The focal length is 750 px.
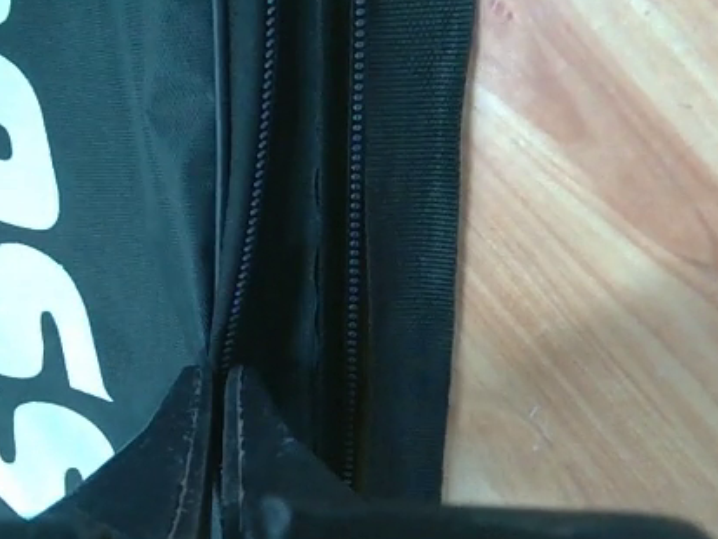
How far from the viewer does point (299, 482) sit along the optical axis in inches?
3.43

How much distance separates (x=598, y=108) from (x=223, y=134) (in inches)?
2.53

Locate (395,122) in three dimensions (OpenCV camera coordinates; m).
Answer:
(0.006, -0.025, 0.134)

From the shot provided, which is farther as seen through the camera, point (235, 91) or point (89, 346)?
point (89, 346)

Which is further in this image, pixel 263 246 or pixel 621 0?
pixel 263 246

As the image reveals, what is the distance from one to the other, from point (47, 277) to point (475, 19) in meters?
0.11

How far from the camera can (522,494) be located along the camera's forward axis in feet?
0.47

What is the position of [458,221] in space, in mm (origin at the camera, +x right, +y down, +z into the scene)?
(16, -8, 136)

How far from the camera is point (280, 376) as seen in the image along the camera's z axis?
0.15 metres

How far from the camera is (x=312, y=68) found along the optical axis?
135 mm

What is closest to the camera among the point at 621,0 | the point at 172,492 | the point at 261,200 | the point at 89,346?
the point at 172,492

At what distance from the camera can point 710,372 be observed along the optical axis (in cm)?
12.8

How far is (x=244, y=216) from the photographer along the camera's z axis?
14.1 cm

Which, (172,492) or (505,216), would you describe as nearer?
(172,492)

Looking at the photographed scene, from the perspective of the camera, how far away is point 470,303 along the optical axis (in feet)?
0.46

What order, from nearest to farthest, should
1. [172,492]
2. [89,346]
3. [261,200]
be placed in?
[172,492] < [261,200] < [89,346]

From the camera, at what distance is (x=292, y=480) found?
0.09m

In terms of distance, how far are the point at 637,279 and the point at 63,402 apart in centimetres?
13.4

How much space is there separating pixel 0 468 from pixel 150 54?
0.13m

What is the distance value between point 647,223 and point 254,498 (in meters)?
0.08

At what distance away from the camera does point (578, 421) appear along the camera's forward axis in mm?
137

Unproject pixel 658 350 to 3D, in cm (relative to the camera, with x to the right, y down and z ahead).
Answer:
(4.7, 1.3, 13.0)
